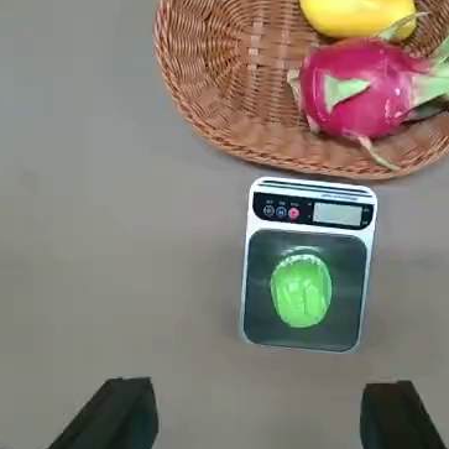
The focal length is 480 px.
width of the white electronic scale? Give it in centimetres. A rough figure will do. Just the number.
14

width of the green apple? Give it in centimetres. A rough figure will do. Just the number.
7

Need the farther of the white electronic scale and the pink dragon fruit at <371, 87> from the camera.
white electronic scale

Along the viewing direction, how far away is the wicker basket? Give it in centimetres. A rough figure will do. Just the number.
54

